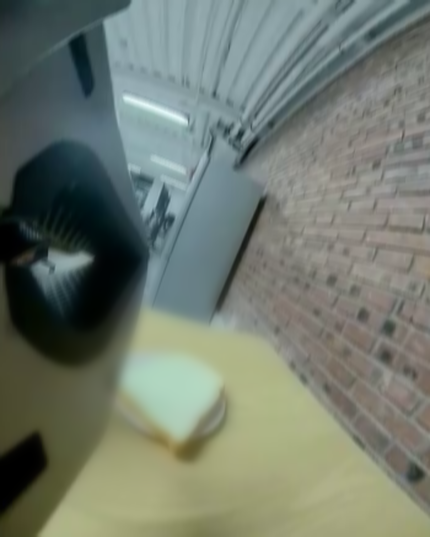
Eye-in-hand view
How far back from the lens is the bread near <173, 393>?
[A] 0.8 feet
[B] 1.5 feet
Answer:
[A]
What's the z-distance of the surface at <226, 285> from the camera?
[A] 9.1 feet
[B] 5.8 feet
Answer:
[B]
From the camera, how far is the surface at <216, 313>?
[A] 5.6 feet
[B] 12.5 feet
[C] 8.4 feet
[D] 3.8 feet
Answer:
[A]
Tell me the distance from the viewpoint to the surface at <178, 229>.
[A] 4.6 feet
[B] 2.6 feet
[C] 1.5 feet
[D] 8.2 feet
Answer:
[A]
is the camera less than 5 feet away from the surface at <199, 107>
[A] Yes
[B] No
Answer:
[B]
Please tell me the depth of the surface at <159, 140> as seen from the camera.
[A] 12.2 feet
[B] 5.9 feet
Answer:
[A]
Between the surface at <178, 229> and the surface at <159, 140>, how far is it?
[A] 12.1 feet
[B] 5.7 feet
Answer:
[A]
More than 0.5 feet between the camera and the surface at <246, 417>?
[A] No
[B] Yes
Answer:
[B]
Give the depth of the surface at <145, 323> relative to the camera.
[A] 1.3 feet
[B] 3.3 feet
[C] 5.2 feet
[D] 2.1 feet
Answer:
[A]
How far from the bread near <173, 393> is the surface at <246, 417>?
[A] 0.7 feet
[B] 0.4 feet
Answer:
[B]
